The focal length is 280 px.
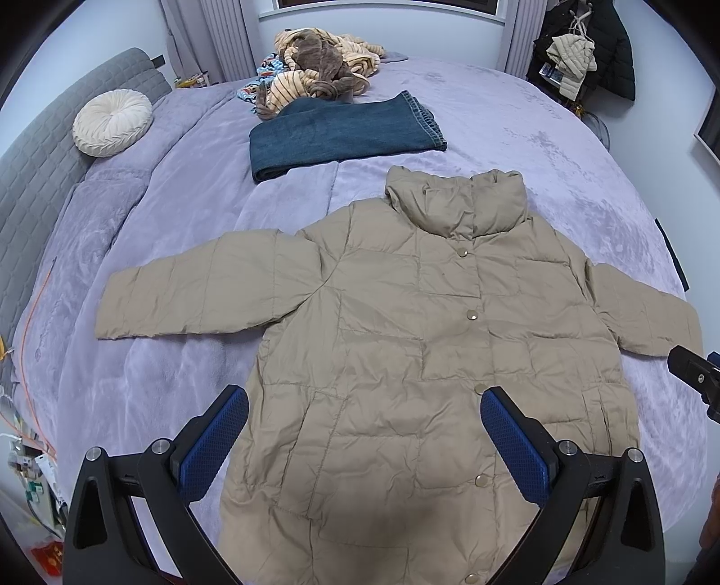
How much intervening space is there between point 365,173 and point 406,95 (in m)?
0.296

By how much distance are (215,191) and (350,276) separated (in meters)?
0.362

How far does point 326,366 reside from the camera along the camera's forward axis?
1.018 ft

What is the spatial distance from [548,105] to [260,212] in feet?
3.693

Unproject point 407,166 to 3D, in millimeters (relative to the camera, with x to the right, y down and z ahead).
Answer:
(90, -279, 499)

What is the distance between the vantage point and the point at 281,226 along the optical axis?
1.409 ft

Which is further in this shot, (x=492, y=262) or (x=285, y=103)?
(x=285, y=103)

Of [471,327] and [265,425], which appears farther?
[471,327]

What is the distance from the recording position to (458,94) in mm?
696

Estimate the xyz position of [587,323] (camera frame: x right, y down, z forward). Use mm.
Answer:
(329, 25, 309)

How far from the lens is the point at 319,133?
1.740ft

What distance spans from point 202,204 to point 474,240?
19.85 inches

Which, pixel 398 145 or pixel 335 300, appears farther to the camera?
pixel 398 145

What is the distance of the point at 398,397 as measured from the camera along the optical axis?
27.7 cm

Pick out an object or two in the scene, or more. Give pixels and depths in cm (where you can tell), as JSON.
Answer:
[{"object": "beige quilted puffer jacket", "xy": [405, 342], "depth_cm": 32.1}, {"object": "round white cushion", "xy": [113, 124]}, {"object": "grey headboard", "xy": [36, 171]}]

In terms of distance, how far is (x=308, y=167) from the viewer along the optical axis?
1.654ft

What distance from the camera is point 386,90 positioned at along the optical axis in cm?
70.4

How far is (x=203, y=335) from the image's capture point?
333 millimetres
